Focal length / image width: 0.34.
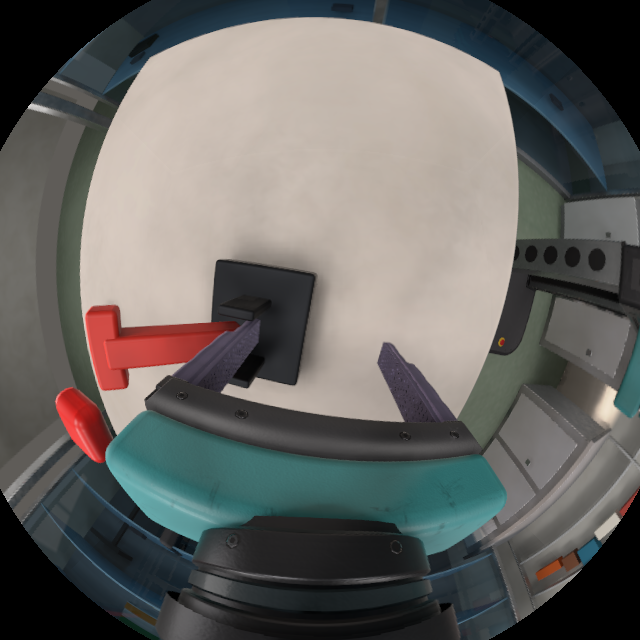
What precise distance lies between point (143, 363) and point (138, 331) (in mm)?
26

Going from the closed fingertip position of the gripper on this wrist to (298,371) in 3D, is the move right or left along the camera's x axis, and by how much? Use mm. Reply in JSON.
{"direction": "left", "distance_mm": 26}

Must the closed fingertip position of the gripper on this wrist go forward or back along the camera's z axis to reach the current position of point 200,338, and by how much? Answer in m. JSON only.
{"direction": "back", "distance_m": 0.045}

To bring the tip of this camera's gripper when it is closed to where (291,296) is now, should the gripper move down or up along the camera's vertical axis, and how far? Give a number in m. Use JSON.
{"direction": "up", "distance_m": 0.047}

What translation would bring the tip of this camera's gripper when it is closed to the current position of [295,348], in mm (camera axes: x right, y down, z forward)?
(-28, 11, 40)

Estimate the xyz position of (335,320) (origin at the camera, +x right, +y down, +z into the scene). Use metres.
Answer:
(0.020, 0.001, 0.278)

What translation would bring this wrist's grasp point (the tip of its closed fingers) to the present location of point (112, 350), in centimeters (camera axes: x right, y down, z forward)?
(-15.8, 0.2, -9.6)

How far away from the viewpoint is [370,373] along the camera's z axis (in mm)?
295

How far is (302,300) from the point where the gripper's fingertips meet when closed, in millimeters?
53

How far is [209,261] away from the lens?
0.266 meters

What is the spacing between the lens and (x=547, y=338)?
98.5 cm

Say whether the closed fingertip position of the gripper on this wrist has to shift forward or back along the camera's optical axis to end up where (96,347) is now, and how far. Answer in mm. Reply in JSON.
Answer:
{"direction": "back", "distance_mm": 106}

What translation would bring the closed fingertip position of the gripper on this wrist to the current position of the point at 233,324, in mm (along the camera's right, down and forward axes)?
(-83, -17, -11)

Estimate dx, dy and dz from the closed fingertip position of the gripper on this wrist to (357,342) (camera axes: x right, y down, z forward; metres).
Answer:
(0.049, 0.008, 0.076)

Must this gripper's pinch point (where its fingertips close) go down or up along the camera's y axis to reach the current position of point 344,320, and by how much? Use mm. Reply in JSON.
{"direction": "up", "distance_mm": 21}

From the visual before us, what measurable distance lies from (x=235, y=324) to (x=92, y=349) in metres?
0.136

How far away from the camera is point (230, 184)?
236 mm

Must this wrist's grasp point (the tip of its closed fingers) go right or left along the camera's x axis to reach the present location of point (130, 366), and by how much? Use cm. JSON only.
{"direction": "left", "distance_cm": 15.1}

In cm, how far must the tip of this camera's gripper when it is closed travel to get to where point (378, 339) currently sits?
10.7
